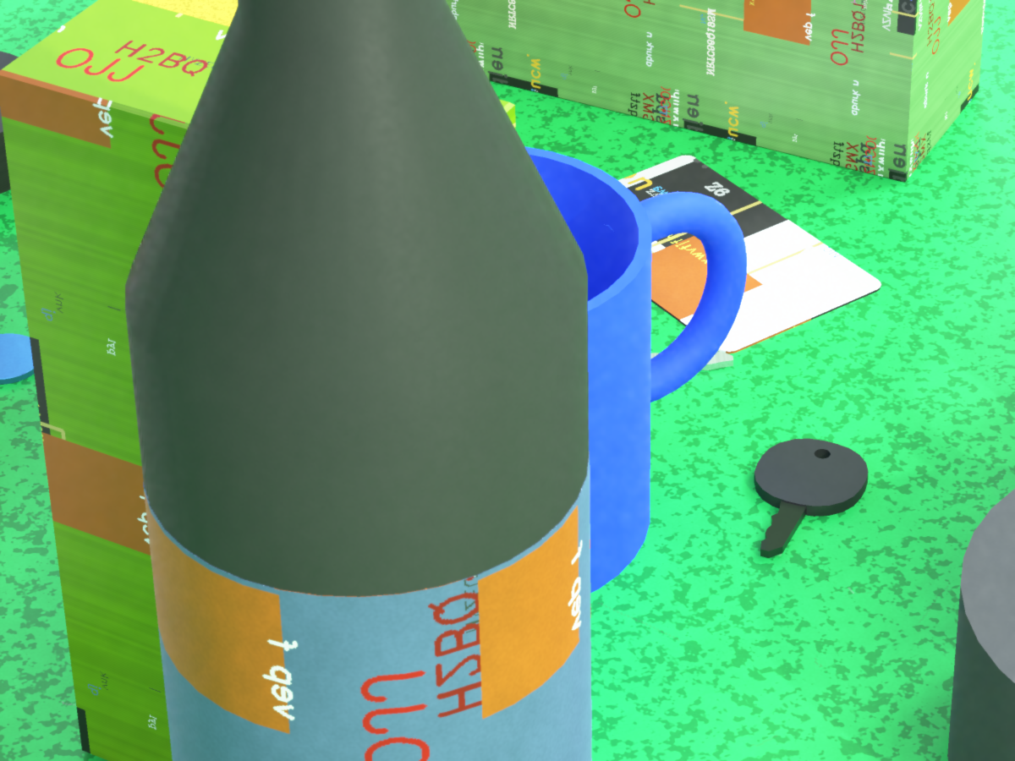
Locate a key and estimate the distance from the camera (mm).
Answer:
[806,485], 787 mm

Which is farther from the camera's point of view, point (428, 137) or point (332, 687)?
point (332, 687)

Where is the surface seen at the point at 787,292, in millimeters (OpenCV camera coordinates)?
(75, -24, 861)

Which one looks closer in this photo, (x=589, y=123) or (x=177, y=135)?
(x=177, y=135)

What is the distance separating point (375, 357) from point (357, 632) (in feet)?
0.170

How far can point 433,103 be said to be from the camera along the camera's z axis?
0.496 m

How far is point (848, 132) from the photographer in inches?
35.67

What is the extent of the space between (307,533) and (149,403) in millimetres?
35

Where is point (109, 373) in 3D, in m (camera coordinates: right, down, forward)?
(-0.080, -0.001, 0.646)

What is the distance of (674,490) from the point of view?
0.791m

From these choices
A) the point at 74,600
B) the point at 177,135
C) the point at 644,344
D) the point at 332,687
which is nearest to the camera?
the point at 332,687

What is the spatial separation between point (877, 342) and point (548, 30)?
0.515 ft

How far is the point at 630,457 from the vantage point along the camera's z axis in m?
0.751

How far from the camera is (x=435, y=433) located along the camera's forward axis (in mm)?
505

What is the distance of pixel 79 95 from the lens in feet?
2.001

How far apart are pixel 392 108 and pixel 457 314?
3.4cm

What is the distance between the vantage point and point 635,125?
93.6cm

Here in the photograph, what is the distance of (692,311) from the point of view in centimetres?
85.4
